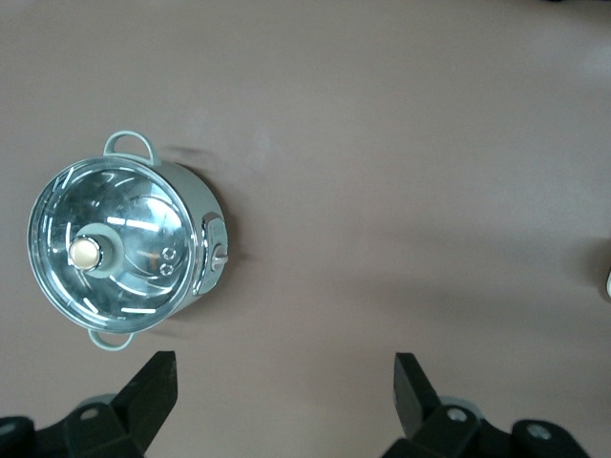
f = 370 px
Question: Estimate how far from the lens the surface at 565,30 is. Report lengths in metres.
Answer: That's 0.534 metres.

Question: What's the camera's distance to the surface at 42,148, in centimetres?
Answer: 63.1 centimetres or so.

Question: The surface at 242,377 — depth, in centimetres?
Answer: Close to 64.3 centimetres.

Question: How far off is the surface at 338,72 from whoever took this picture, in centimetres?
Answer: That's 57.2 centimetres.

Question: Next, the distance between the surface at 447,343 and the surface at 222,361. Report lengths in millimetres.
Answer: They're about 380 millimetres apart.

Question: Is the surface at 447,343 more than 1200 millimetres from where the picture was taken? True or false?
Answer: False

